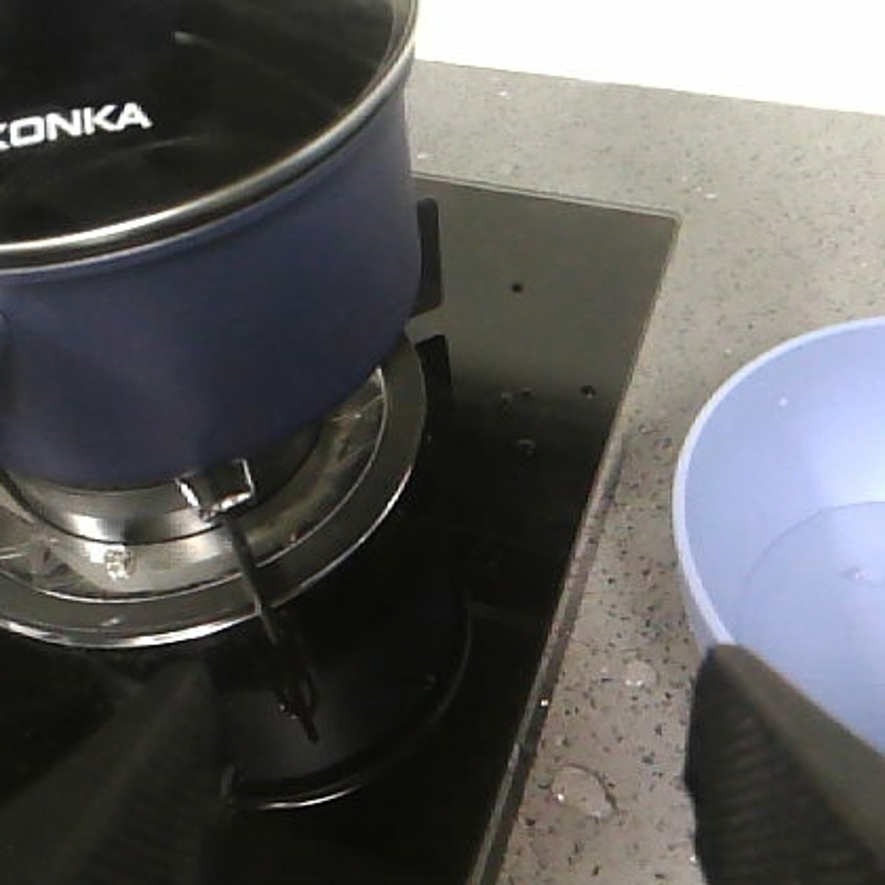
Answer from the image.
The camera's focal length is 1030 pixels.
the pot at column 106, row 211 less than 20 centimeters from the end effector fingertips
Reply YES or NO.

YES

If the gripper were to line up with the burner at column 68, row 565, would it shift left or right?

Left for the burner at column 68, row 565.

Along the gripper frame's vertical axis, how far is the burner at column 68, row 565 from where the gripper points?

Go 7.6 centimeters down.

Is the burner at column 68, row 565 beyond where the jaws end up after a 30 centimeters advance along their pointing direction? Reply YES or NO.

NO

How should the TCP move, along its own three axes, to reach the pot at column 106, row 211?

Move the gripper 7.0 centimeters left, 4.2 centimeters up and 11.4 centimeters forward.

